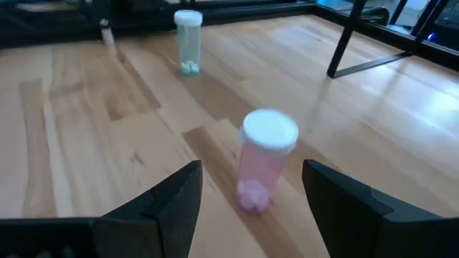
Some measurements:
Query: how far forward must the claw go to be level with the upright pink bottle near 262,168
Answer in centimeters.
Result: approx. 0.5 cm
